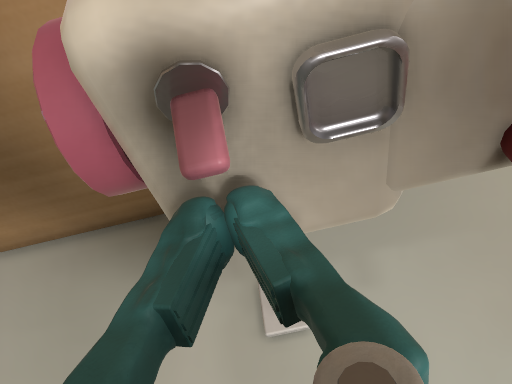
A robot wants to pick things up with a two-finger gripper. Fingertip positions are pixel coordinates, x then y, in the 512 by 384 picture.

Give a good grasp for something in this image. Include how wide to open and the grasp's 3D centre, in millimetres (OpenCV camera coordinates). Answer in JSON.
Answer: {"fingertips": [[256, 104], [440, 67]], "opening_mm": 55, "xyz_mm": [27, -32, 111]}

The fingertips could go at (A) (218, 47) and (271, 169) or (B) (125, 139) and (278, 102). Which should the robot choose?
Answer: B

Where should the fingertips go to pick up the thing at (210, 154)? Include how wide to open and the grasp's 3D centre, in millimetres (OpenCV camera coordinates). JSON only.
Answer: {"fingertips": [[137, 130], [261, 107]], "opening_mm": 37, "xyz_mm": [-16, -21, 109]}

